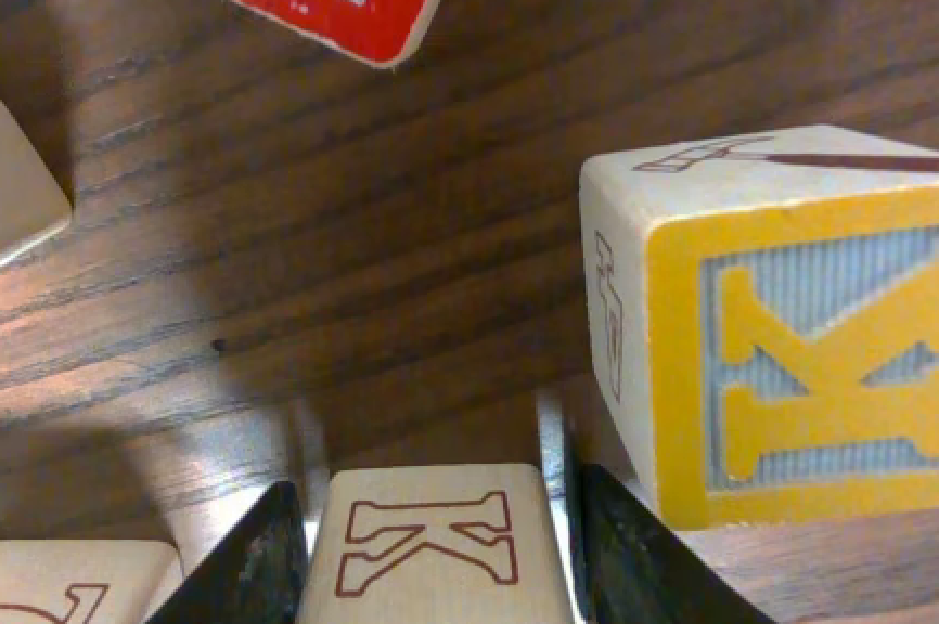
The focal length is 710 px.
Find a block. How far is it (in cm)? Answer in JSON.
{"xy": [434, 596], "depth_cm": 7.5}
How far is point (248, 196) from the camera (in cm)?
8.7
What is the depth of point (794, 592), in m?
0.103
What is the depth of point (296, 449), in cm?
9.8
